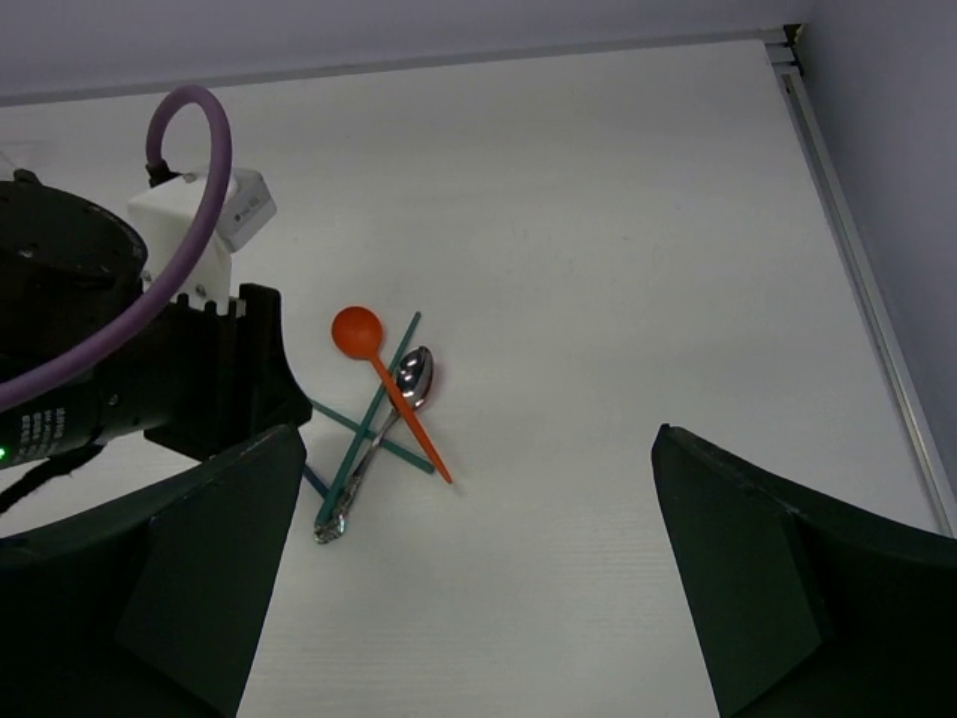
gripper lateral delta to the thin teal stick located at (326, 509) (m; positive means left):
0.11
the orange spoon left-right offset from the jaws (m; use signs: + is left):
0.10
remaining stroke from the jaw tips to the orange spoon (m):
0.25
